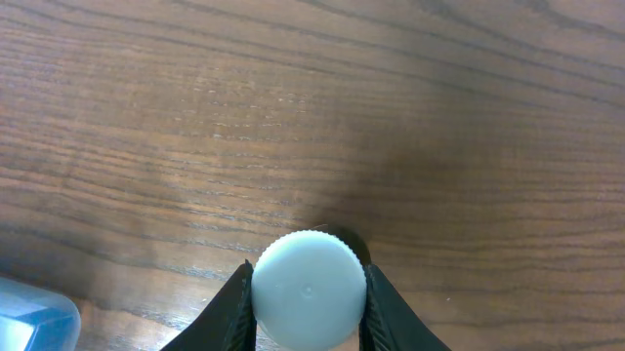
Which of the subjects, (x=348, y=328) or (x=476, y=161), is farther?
(x=476, y=161)

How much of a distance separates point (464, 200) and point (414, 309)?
0.236ft

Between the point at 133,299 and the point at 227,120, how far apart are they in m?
0.12

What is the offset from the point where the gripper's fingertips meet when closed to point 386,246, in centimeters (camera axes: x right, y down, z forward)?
(4.6, 0.8, 9.3)

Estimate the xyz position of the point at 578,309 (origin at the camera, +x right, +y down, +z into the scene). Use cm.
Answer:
(15.2, 7.7, 17.8)

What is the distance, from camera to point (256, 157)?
20.2 cm

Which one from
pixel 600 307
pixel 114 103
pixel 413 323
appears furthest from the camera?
pixel 114 103

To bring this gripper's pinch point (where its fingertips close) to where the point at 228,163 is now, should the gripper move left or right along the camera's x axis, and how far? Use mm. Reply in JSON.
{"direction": "left", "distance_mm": 52}

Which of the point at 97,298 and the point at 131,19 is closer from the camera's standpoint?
the point at 97,298

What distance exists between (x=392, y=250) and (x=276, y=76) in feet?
0.44

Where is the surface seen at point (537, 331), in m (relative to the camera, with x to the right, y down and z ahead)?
(0.127, 0.088, 0.175)

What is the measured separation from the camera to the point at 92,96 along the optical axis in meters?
0.21

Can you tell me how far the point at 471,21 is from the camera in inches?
8.76

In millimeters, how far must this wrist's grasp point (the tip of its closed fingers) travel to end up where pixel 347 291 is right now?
23

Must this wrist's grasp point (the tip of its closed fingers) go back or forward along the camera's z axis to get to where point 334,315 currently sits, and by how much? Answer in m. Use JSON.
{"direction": "back", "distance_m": 0.022}

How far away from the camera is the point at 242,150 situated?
7.99 inches

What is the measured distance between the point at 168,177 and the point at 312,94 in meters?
0.11

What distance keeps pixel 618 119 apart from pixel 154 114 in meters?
0.30

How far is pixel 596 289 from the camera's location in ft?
0.59

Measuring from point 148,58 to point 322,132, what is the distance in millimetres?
133

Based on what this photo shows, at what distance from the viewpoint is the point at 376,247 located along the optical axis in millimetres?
188

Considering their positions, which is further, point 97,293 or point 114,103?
point 114,103

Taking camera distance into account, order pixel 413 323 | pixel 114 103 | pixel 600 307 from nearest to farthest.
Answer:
pixel 413 323, pixel 600 307, pixel 114 103

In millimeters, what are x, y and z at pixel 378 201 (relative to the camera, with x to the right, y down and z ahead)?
(42, 17, 194)

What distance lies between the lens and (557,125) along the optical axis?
0.20m

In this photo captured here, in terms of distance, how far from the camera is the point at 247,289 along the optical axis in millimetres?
85

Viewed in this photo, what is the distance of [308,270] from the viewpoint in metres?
0.07
